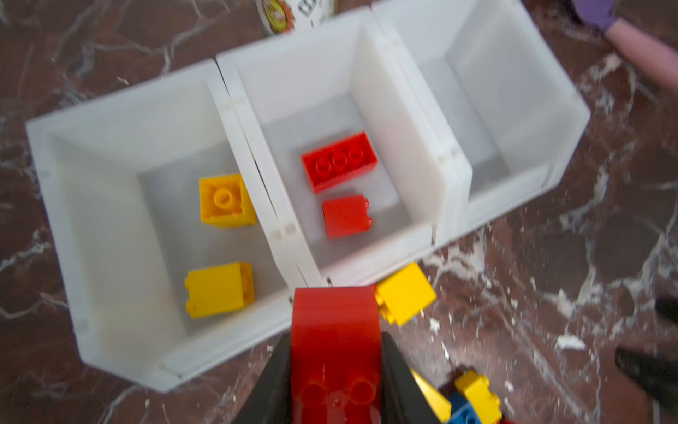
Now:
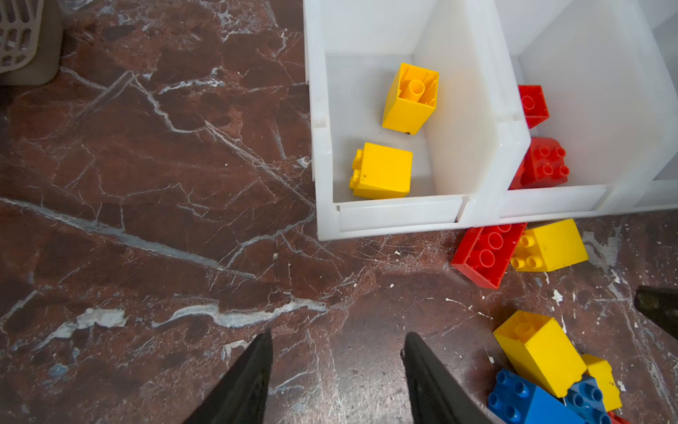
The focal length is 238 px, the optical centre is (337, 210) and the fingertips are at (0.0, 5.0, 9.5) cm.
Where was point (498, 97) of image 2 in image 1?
[268, 212]
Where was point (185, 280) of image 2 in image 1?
out of view
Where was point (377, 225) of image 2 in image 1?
[216, 354]
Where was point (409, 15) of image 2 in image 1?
[198, 119]
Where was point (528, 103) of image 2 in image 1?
[356, 155]
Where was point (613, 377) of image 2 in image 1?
[489, 391]
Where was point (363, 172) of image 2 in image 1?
[191, 304]
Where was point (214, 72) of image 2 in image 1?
[36, 236]
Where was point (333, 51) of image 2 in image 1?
[146, 168]
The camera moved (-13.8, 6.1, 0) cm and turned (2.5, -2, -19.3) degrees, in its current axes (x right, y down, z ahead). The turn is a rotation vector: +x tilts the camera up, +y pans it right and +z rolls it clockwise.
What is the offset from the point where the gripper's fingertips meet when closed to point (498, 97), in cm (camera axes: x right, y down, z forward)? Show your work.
Match in image 1: (268, 212)
Lens distortion: small
With the camera's turn undone = (268, 212) rotated by (-2.5, 2, 19.3) degrees = (278, 201)
Shift in x = 278 - 498 = -220 px
Pixels from centre = 278 - 337 = -59 px
Depth = (focal length * move right - pixels from centre * move ahead) / shift = (238 * (-13.8) - (-59) * 0) / (-220) = (-3284.4 - 0) / (-220) = -3284.4 / (-220) = 14.9 cm
Right of the camera ~ 10.2 cm
Down from the camera ~ -6.6 cm
Offset = (right, down, depth) - fingertips = (10.2, -6.6, 14.9) - (0.0, 5.0, 9.5) = (10.2, -11.6, 5.4) cm
Would the fingertips close on that exact spot? no
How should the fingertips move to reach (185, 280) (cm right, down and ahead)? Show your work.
Match in image 1: out of view, so can't triangulate
Estimated depth ~ 18.0 cm
Right of the camera ~ -11.5 cm
Down from the camera ~ 4.9 cm
Offset = (right, down, depth) - fingertips = (-11.5, 4.9, 18.0) - (0.0, 5.0, 9.5) = (-11.5, -0.1, 8.5) cm
Would the fingertips close on that exact spot? no
